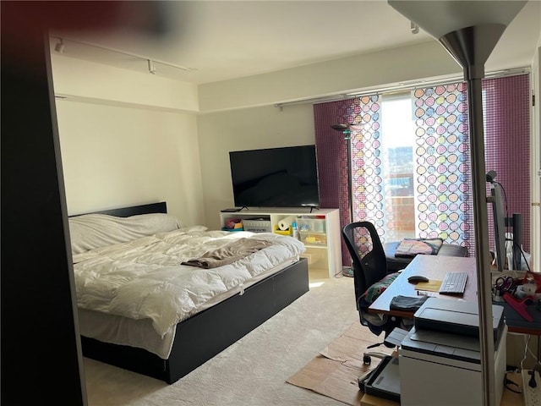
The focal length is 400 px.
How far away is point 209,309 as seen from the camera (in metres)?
2.92

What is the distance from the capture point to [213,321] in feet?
9.66

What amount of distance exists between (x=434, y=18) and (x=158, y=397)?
2498 mm

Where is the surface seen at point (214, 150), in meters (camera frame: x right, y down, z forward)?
(-0.80, -0.76, 5.79)

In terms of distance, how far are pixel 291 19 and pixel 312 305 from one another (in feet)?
8.24

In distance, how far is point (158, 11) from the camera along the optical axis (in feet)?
9.36

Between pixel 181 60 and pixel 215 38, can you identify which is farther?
pixel 181 60

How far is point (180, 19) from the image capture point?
301 centimetres

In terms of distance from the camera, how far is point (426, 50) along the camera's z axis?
155 inches

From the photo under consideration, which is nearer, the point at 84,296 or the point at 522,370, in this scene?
the point at 522,370

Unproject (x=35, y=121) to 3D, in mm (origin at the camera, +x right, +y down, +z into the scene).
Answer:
(-341, -118, 586)

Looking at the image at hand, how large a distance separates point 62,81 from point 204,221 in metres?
2.80

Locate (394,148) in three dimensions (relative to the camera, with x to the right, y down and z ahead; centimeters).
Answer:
(140, -62, 458)

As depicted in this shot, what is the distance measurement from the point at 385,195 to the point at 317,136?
3.52ft

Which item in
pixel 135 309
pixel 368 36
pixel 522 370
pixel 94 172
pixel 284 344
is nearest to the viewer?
pixel 522 370

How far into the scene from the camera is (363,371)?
8.65 ft

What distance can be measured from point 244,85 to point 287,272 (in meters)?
2.51

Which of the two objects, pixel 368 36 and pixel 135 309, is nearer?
pixel 135 309

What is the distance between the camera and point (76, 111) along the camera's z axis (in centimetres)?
430

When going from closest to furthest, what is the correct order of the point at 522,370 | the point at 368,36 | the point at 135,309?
the point at 522,370
the point at 135,309
the point at 368,36

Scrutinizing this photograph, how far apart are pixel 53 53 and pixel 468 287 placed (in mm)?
3711

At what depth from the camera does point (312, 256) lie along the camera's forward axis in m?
5.15

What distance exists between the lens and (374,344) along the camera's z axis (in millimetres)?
2873
